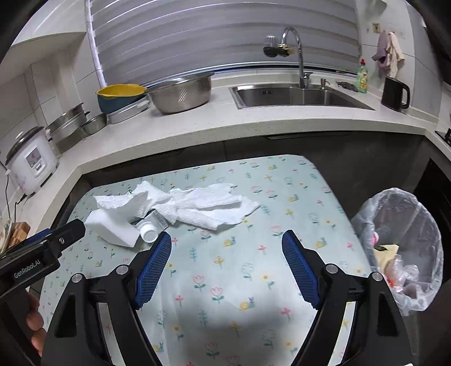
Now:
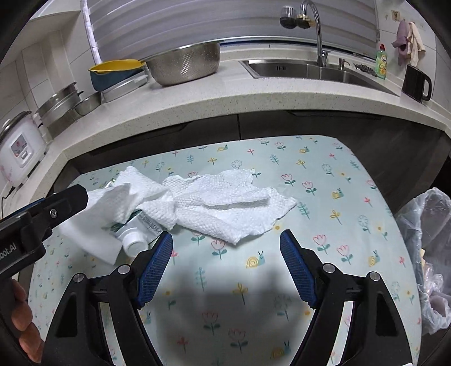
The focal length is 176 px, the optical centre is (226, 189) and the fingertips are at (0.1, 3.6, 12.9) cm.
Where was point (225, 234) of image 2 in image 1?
[208, 223]
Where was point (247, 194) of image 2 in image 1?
[225, 200]
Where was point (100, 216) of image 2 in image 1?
[126, 212]
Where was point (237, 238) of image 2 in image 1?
[215, 225]
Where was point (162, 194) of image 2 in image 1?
[168, 200]
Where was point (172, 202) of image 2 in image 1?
[175, 205]
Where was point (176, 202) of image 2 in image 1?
[177, 206]
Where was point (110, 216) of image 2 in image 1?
[133, 212]
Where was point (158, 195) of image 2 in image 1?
[165, 200]
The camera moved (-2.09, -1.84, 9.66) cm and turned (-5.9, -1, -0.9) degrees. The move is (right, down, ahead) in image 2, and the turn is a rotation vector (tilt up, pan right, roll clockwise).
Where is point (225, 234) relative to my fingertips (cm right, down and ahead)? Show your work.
Same point in image 1: (208, 223)
Lens distortion: small
Corrected for the turn = (208, 223) rotated by (5.9, 1, 0.9) degrees = (211, 204)
Shift in y = 204 - 234 = -30 px
Pixels from centre = 204 - 189 = 15 px
Depth = (focal length × move down - pixels from centre × move ahead) / shift = (176 × (-1.84) - 15 × 9.66) / (-30) = (-323.84 - 144.9) / (-30) = -468.74 / (-30) = 15.6 cm
Right of the camera = (x - centre x) × depth / focal length = (225 - 226) × 15.6 / 176 = -0.1 cm
Down from the camera = (y - centre y) × depth / focal length = (234 - 189) × 15.6 / 176 = 4.0 cm
From the fingertips = (right, down, depth) - fingertips = (-0.1, 4.0, 15.6) - (0.1, 3.6, 12.9) = (-0.2, 0.4, 2.7) cm
If I closed now, would that point be between the fingertips? no
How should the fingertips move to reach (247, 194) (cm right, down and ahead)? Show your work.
Same point in image 1: (225, 200)
Lens distortion: small
Corrected for the turn = (225, 200) rotated by (5.9, 1, 0.9) degrees = (228, 182)
Shift in x = 228 - 247 = -19 px
Pixels from centre = 228 - 226 = 2 px
Depth = (focal length × move right - pixels from centre × move ahead) / shift = (176 × (-2.09) - 2 × 9.66) / (-19) = (-367.84 - 19.32) / (-19) = -387.16 / (-19) = 20.4 cm
Right of the camera = (x - centre x) × depth / focal length = (247 - 226) × 20.4 / 176 = 2.4 cm
Down from the camera = (y - centre y) × depth / focal length = (194 - 189) × 20.4 / 176 = 0.6 cm
From the fingertips = (right, down, depth) - fingertips = (2.4, 0.6, 20.4) - (0.1, 3.6, 12.9) = (2.3, -3.0, 7.5) cm
If I closed now, would that point be between the fingertips? no
